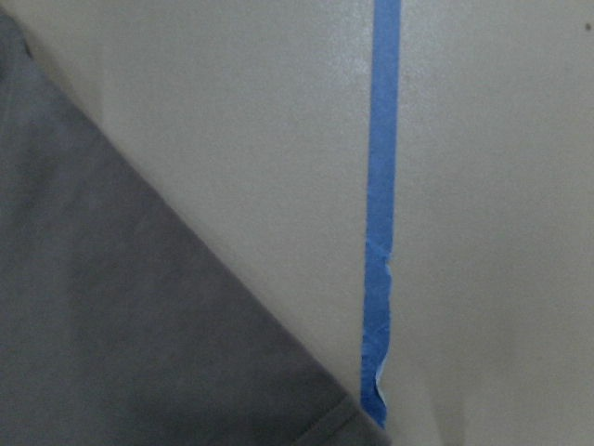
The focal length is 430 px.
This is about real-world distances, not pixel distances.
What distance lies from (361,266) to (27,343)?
0.123 meters

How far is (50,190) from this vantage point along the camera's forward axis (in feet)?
0.516

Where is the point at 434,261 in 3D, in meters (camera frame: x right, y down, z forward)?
(0.049, 0.014, 0.155)

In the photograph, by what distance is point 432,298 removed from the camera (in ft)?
0.505

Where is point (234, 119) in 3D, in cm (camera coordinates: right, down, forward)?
(-2.4, -3.8, 15.9)

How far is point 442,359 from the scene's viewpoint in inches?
6.00

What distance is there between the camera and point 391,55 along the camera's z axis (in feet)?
0.523

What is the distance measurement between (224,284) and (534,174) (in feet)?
0.392

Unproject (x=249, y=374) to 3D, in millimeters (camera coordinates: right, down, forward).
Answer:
(-17, 54, 153)

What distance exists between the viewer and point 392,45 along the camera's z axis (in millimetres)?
160

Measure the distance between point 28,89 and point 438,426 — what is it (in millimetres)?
193

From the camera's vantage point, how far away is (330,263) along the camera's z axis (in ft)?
0.509

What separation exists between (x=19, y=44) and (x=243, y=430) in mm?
164

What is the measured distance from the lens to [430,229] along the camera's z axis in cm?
15.5

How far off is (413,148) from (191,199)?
0.273ft

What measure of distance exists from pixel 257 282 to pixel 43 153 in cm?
9.2

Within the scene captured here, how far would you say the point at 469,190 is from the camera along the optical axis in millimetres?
156

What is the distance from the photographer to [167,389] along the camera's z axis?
0.152 meters
